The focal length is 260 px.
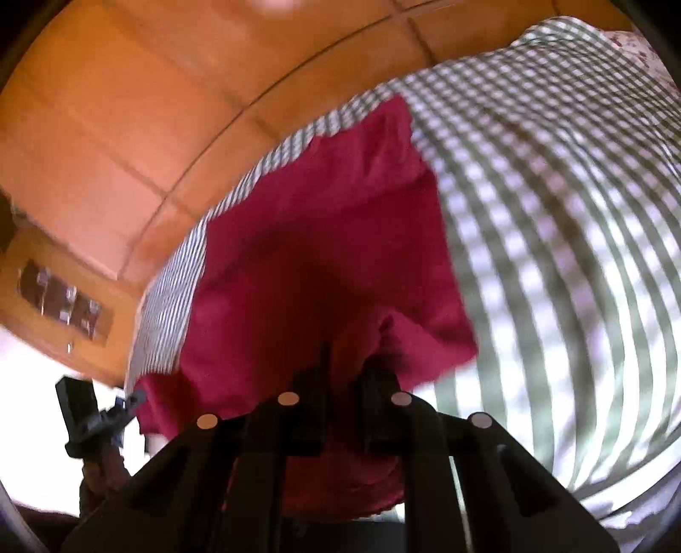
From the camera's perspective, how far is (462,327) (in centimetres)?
16.1

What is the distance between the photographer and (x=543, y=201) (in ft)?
0.50

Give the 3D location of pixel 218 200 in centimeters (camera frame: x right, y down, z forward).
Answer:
(-36.1, -25.6, 69.7)

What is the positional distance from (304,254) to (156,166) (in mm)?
621

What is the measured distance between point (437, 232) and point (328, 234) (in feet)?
0.39

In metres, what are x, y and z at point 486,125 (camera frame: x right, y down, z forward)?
(0.166, -0.181, 0.220)

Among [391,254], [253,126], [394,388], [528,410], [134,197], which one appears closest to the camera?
[394,388]

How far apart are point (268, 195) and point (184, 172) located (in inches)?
16.15

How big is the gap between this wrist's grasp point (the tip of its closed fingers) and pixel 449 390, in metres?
0.08

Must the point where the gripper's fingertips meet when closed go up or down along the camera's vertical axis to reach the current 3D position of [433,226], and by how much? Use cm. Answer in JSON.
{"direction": "up", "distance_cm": 8.6}

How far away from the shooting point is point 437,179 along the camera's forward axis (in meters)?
0.23

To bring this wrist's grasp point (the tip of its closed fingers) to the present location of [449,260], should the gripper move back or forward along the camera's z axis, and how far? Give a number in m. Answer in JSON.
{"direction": "forward", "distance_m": 0.058}

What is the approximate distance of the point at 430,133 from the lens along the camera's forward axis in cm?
25.8

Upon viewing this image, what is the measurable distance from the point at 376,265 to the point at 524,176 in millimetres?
159

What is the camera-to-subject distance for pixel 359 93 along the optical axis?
0.45m

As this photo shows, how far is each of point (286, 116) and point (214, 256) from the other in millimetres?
347

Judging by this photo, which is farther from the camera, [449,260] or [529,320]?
[449,260]

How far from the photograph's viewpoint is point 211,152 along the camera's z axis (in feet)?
1.81

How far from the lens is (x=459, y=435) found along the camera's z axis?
0.06 meters

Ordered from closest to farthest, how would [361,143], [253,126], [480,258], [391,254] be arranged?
[480,258]
[391,254]
[361,143]
[253,126]

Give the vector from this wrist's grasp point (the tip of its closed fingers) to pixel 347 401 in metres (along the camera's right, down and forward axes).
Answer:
(0.002, 0.006, -0.039)

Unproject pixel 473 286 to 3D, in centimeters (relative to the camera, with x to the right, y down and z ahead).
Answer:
(9.6, 0.0, 17.0)

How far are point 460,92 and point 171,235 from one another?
0.95 meters

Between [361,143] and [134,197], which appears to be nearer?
[361,143]

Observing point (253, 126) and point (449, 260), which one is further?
point (253, 126)

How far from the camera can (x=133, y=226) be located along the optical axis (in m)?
0.72

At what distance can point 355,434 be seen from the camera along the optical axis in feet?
0.28
